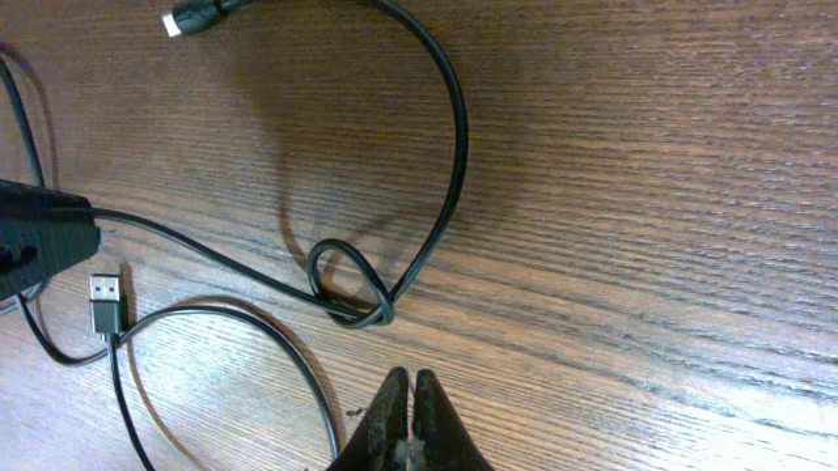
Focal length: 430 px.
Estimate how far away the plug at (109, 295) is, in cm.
21.9
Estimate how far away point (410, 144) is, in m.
0.137
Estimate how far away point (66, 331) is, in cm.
23.8
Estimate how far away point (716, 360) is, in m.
0.112
